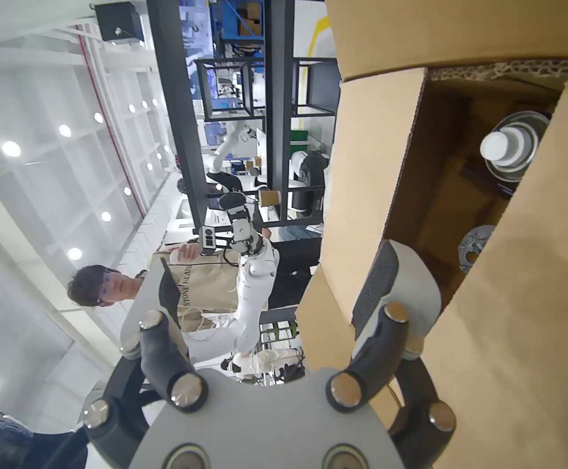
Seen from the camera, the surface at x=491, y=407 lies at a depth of 9.8cm.
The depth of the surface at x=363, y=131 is 18.1cm.
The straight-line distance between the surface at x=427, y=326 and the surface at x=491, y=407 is 8.0cm.
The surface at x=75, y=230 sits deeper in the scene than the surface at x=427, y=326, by 351.3cm.
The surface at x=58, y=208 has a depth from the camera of 326.3cm.
